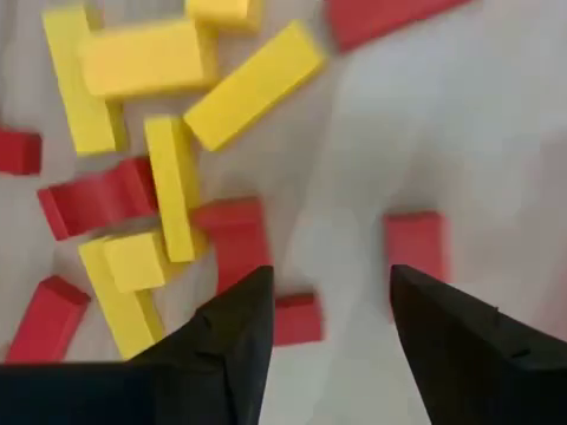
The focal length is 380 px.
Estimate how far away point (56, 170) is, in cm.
23.1
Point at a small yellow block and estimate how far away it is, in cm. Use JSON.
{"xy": [174, 172], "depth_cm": 19.7}
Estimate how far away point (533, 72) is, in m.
0.19
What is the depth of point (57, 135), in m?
0.23
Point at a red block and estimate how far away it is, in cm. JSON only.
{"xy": [59, 301], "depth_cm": 23.3}
